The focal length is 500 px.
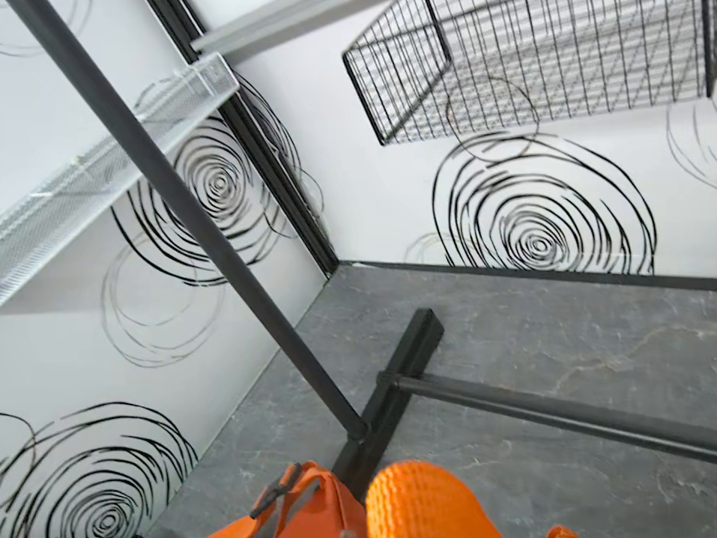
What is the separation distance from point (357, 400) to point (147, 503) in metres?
0.374

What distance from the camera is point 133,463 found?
764 mm

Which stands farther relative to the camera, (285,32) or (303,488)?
(285,32)

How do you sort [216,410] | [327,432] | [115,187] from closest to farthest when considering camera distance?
[115,187] < [327,432] < [216,410]

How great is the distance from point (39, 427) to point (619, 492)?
0.699 metres

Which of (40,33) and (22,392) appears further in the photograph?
(22,392)

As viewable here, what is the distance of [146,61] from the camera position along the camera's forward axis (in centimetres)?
75.8

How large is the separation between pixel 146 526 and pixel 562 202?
0.759 m

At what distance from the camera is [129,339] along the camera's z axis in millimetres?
755

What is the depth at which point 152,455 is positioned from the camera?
30.79 inches

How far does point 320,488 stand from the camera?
513 mm

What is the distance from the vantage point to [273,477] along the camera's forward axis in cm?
67.0

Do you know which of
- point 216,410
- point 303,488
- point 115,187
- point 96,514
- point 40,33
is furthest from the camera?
point 216,410

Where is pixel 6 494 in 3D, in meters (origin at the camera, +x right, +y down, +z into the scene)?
(-0.449, 0.270, 0.649)

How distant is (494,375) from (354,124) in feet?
1.312

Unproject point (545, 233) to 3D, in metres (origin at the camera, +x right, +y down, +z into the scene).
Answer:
(0.263, -0.046, 0.699)

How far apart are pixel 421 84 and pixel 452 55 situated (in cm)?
5.4

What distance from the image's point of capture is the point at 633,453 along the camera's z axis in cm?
47.4

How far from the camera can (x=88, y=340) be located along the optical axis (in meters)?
0.712

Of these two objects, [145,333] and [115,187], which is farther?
[145,333]

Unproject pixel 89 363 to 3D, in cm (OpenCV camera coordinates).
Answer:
(-37.7, 12.5, 71.5)

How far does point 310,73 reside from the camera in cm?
74.3

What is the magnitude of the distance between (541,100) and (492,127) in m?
0.074
